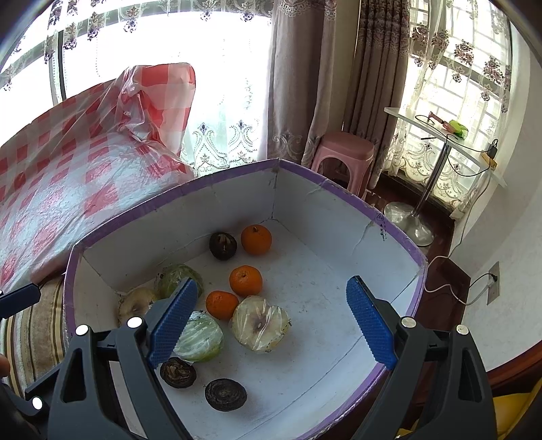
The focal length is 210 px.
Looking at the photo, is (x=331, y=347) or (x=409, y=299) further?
(x=331, y=347)

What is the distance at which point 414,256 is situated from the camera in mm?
182

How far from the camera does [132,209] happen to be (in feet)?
0.638

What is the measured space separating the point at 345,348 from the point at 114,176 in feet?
1.338

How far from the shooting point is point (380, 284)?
235 mm

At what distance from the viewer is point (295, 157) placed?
1110 mm

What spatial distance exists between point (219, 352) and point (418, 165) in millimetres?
1733

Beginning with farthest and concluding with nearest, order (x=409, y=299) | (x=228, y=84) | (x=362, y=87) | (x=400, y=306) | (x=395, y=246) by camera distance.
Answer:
(x=362, y=87)
(x=228, y=84)
(x=395, y=246)
(x=400, y=306)
(x=409, y=299)

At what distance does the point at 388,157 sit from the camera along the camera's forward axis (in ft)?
4.267

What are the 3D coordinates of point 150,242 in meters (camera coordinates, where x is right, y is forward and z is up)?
(-0.154, 0.232, -0.023)

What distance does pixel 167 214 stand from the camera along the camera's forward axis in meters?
0.232

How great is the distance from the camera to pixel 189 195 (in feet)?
0.798

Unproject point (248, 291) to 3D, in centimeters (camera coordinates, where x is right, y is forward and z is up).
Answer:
(-2.9, 24.1, -8.0)

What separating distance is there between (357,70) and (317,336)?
4.778ft

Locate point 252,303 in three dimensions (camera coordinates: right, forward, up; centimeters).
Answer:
(-2.3, 22.2, -8.9)

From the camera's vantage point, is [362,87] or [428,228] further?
[428,228]

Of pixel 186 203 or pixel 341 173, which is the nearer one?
pixel 186 203

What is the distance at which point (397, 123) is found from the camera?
3.585ft

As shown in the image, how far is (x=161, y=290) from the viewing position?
0.223 metres

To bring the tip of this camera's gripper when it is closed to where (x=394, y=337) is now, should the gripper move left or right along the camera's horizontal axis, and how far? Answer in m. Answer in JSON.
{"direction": "right", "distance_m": 0.045}

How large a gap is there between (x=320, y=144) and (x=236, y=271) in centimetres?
93.9

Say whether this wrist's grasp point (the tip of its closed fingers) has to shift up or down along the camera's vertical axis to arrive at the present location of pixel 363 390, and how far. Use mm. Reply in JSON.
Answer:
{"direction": "down", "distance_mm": 71}

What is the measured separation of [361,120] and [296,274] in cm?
130.6

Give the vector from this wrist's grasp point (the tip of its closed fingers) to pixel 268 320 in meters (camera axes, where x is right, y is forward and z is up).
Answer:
(-0.005, 0.080, -0.067)

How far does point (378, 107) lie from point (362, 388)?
140.6cm

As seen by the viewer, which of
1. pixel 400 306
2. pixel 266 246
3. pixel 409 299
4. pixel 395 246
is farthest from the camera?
pixel 266 246

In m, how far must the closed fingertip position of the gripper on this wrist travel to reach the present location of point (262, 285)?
0.131
